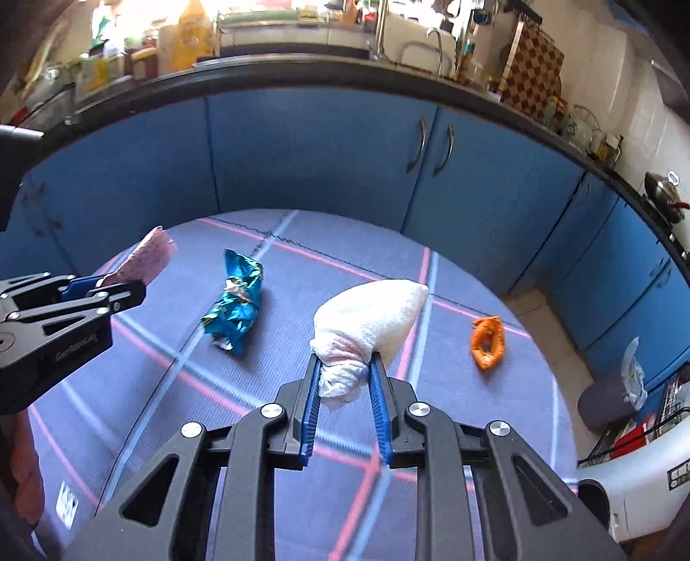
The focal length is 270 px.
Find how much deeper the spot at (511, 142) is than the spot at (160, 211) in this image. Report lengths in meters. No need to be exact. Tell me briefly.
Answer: 0.09 meters more distance.
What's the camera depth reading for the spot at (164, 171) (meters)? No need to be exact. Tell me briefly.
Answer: Depth: 0.30 meters.
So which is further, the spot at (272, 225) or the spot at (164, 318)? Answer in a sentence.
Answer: The farther one is the spot at (272, 225).
